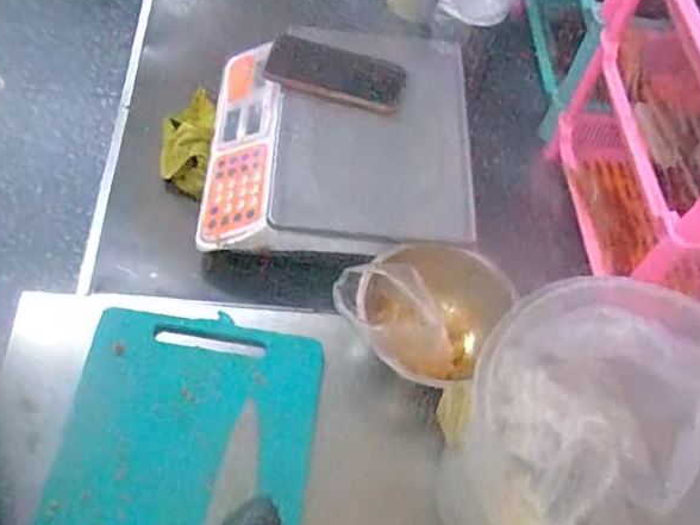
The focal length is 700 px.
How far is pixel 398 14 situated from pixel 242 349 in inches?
25.82

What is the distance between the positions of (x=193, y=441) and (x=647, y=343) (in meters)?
0.449

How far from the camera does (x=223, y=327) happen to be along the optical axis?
78.0 cm

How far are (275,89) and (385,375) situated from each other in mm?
385

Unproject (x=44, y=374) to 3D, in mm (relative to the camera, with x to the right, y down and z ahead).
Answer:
(-331, 121, 729)

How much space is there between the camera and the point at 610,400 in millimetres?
605

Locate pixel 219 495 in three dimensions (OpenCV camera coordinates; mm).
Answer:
(-136, 240, 705)

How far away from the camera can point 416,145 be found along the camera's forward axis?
885 mm

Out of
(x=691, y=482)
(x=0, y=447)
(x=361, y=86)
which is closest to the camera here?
(x=691, y=482)

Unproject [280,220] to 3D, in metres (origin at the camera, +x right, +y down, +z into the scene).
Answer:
(-0.082, -0.047, 0.796)

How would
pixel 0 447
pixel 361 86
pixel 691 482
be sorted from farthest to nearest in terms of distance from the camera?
pixel 361 86 → pixel 0 447 → pixel 691 482

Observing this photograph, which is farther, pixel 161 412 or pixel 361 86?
pixel 361 86

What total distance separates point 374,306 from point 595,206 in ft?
1.286

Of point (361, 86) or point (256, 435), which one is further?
point (361, 86)

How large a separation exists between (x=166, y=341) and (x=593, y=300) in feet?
1.453

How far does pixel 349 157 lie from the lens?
35.11 inches

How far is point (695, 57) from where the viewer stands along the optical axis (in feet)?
2.198

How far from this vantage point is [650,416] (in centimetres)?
59.8

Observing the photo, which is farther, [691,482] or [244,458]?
[244,458]

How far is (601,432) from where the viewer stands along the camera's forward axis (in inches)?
23.28

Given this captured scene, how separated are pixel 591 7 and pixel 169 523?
79.0 centimetres

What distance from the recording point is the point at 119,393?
0.735m

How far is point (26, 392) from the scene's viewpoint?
71.5 cm
